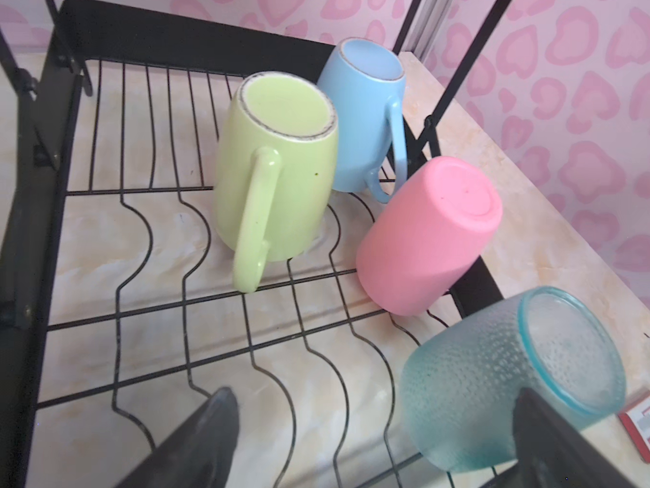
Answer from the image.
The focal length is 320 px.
- Which side of the yellow-green mug near (276, 145) needs a block so the teal tumbler near (537, 343) can't slide sideways into it, right or left, from the camera's view?
A. left B. right
- B. right
- Which way would a fan aimed from the blue mug near (363, 79) at the teal tumbler near (537, 343) push the air, right or left as seen by the camera?
A. right B. left
- A. right
- If something struck the dish rack near (93, 204) on its right as seen in the photo, would the dish rack near (93, 204) move toward the edge or the middle of the frame?
A. the middle B. the edge
- B. the edge
- If the wrist turned the camera away from the dish rack near (93, 204), would it be turning left or right?
A. left B. right
- B. right
- Which way, right or left, should you tell someone standing in front of the camera and facing it to turn so the pink tumbler near (424, 242) is straight ahead?
A. left B. right
- A. left
